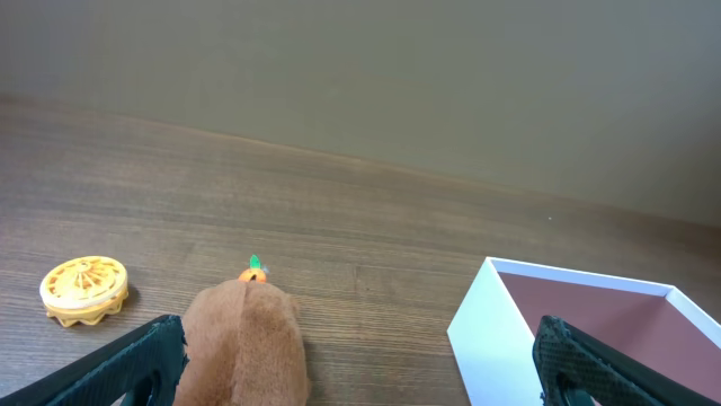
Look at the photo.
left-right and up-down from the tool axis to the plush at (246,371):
5.7 cm left, then 8.2 cm down
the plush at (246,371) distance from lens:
18.1 cm
